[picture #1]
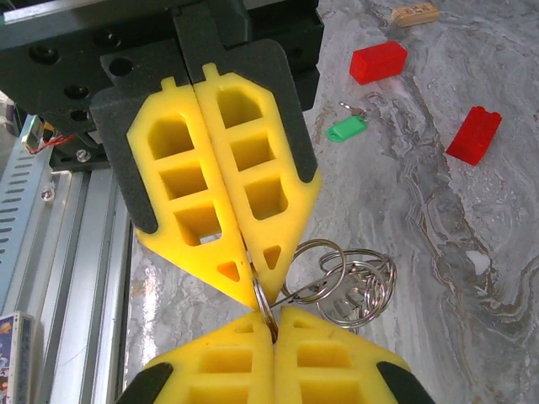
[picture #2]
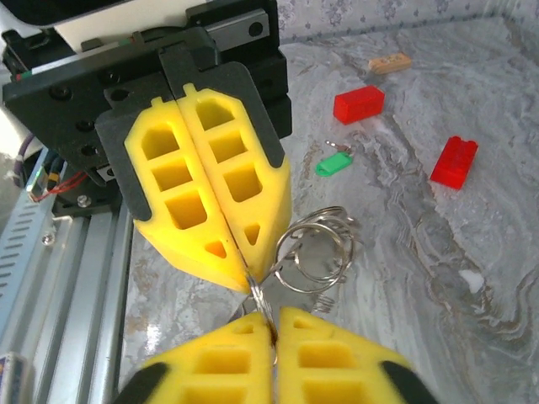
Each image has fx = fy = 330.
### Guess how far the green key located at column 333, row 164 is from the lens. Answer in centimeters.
37.8 centimetres

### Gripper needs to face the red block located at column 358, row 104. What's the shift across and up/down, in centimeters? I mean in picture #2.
right by 11.2 centimetres, then up by 0.7 centimetres

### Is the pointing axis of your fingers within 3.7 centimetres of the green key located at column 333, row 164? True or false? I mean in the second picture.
false

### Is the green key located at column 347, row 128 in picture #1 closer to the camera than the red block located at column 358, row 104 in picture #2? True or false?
true

